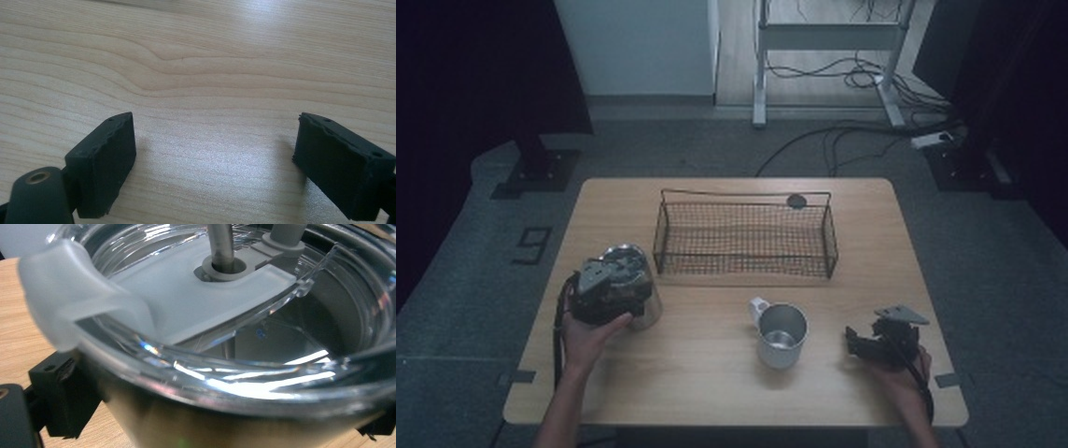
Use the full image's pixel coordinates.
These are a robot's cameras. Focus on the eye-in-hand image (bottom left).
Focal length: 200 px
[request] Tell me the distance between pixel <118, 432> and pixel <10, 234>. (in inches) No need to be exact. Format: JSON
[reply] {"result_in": 68}
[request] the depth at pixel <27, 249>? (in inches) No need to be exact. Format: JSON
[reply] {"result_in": 54}
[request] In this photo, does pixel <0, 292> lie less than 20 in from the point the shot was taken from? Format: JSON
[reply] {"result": true}
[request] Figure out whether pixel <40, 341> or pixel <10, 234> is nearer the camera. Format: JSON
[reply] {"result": "pixel <40, 341>"}
